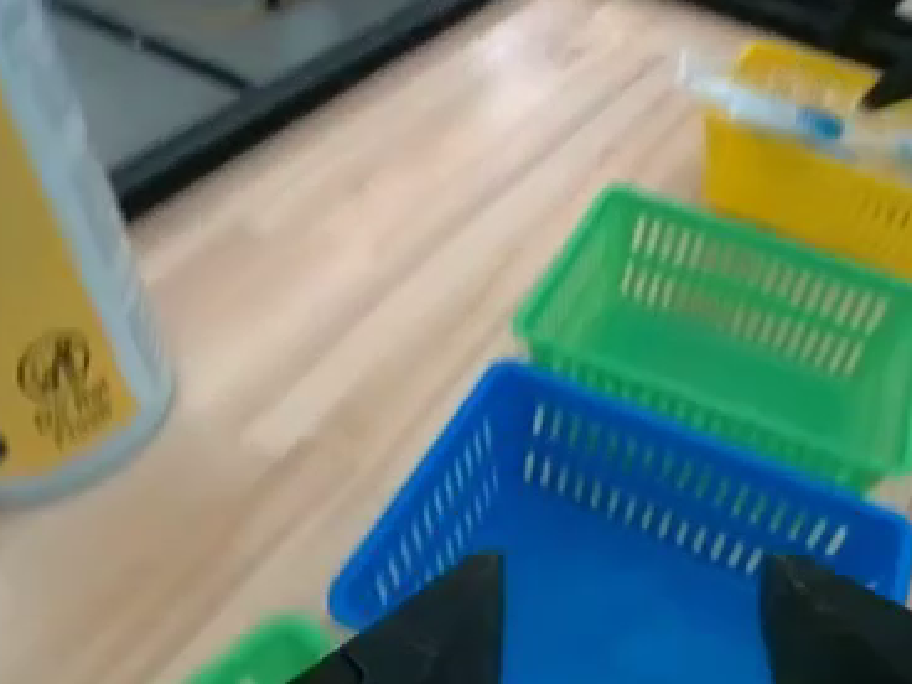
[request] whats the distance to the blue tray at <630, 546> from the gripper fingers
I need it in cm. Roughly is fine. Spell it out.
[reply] Twenty centimetres
